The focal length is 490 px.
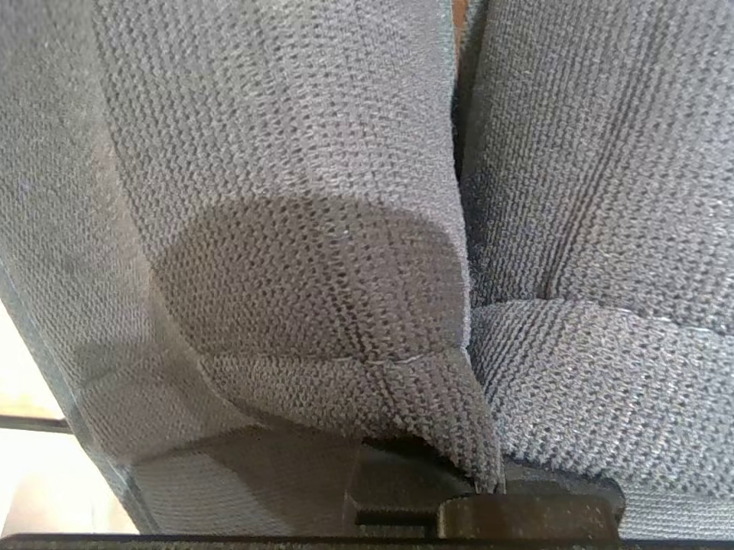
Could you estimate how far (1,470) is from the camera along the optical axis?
0.400 meters

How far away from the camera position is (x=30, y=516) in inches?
15.32

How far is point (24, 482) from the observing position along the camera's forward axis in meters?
0.397

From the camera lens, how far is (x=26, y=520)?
0.389 meters
